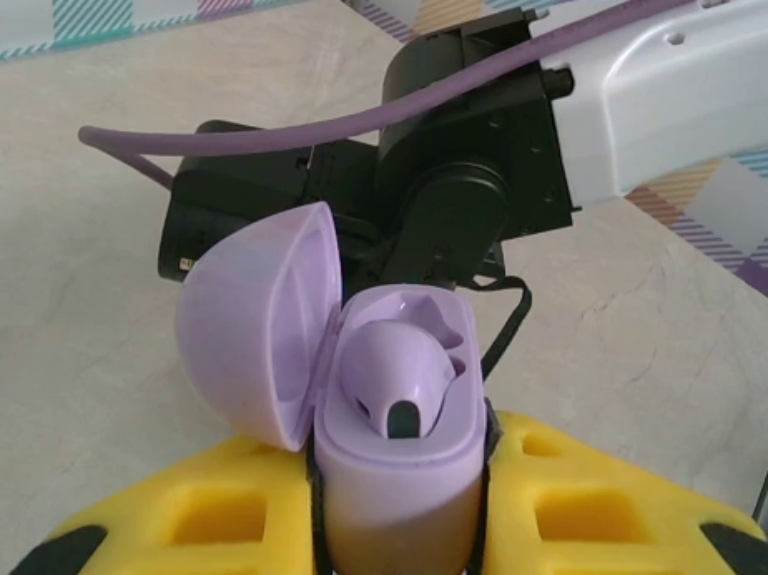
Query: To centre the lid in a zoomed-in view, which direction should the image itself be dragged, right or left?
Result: right
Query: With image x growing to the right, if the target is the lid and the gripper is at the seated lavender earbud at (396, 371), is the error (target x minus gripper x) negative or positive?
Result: negative
